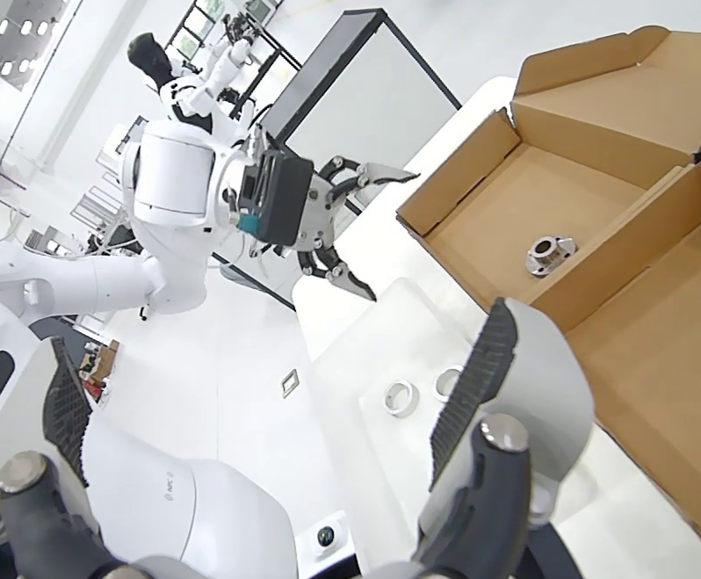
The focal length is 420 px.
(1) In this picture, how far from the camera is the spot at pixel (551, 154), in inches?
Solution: ~25.0 inches.
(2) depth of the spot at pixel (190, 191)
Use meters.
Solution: ~0.412 meters.
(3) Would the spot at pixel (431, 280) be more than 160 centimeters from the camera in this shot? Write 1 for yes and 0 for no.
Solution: 0
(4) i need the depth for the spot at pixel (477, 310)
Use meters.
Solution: ~0.568 meters.
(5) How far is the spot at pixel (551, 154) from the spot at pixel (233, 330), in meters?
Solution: ~2.648 meters.
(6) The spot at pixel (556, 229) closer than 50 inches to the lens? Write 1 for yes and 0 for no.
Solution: 1
